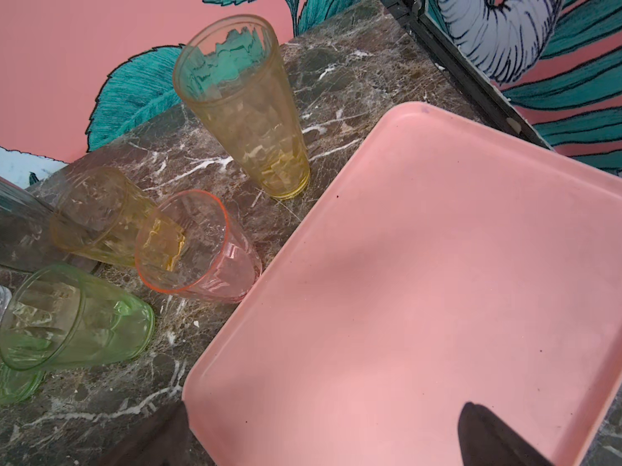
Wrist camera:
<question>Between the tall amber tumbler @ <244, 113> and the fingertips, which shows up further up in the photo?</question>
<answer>the tall amber tumbler @ <244, 113></answer>
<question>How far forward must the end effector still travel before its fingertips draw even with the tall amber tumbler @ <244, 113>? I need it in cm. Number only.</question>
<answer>17.3</answer>
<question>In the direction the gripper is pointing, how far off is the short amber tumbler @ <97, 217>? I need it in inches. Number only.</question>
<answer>8.2</answer>
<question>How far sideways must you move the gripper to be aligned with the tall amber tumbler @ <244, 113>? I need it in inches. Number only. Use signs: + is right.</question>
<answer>-2.2</answer>
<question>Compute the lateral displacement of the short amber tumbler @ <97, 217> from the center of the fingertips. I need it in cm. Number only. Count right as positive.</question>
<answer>-22.0</answer>
